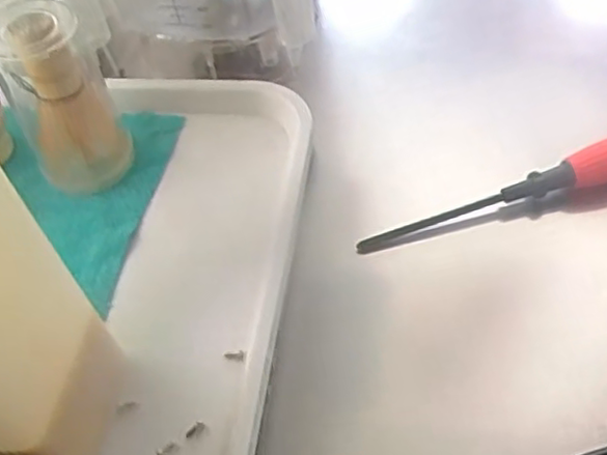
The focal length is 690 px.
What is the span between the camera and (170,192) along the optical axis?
1.433ft

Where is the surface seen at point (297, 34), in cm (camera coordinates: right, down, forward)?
(-0.4, -12.1, 43.2)

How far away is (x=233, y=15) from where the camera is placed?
1.526 feet

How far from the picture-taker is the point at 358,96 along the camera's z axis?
2.338ft

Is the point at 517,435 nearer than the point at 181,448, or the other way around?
the point at 181,448

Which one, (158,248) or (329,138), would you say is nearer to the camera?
(158,248)

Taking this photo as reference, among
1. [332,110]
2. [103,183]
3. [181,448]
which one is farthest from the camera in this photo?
[332,110]

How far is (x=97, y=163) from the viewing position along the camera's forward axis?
1.479 ft

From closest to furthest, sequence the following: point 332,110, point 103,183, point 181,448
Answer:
1. point 181,448
2. point 103,183
3. point 332,110

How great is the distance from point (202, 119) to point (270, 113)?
47mm

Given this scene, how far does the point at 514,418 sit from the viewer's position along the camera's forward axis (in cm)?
76.5

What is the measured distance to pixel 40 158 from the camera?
1.456 ft

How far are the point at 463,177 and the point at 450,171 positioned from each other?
17mm

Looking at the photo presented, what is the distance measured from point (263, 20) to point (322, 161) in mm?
296

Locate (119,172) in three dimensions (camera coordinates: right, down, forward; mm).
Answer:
(-118, -36, 450)

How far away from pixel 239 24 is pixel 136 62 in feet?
0.331

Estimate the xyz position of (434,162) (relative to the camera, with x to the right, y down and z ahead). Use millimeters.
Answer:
(148, -74, 775)

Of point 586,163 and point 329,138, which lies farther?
point 329,138

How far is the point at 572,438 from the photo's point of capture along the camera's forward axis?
753mm

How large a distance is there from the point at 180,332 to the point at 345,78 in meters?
0.392

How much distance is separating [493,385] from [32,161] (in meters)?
0.545

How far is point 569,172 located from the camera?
0.407 m

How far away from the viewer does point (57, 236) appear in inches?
16.42
